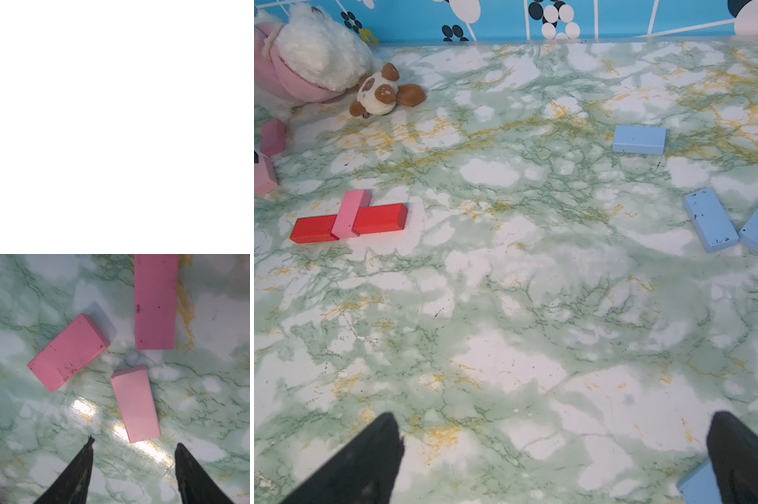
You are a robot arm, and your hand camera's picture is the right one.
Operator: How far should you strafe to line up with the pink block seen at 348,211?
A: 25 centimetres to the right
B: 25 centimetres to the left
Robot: B
